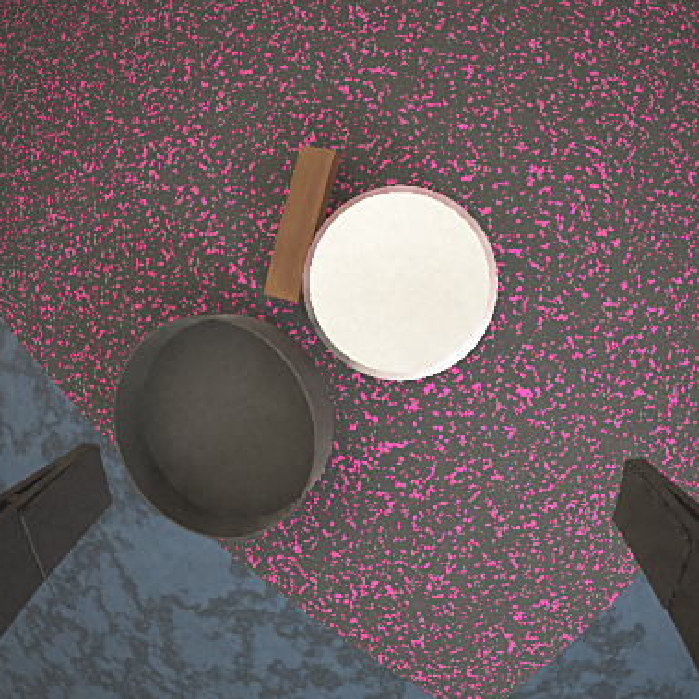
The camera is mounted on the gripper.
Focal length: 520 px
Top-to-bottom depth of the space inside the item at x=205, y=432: 2.6 cm
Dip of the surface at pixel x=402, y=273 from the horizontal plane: 0°
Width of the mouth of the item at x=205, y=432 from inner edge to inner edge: 10.8 cm
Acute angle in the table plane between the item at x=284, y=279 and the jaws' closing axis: 77°
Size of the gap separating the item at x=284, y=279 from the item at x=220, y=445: 1.4 cm
